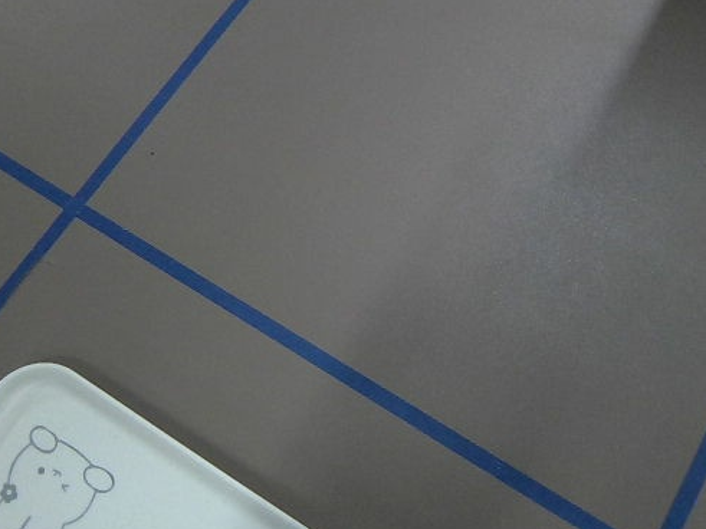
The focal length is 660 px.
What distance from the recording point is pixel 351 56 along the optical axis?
460 mm

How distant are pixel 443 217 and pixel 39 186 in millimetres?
266

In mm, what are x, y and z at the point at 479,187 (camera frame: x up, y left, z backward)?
(49, -81, -424)

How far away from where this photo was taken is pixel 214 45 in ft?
1.535

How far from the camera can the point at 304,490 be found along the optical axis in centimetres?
37.1

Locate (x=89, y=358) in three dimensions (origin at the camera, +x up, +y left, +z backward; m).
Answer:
(-0.057, 0.159, -0.401)

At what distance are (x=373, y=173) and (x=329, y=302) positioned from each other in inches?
3.57

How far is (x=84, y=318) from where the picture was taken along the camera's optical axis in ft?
1.342

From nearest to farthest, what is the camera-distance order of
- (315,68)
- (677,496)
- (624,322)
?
(677,496)
(624,322)
(315,68)

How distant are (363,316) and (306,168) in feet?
0.349

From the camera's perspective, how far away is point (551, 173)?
1.395 feet

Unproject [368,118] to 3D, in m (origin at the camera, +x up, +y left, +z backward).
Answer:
(0.097, -0.011, -0.444)

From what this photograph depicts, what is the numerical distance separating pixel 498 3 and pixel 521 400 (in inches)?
10.87

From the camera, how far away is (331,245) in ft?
1.367

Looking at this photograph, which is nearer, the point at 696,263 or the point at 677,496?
the point at 677,496

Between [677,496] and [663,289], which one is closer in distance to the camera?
[677,496]

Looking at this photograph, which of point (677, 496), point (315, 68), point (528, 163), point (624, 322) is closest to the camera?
point (677, 496)

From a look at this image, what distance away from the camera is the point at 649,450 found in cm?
36.9

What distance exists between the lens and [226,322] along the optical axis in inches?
15.90

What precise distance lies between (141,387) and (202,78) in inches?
8.41

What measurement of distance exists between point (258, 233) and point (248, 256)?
0.054 ft

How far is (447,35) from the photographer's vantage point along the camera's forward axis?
0.462 metres

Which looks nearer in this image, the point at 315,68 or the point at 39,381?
the point at 39,381
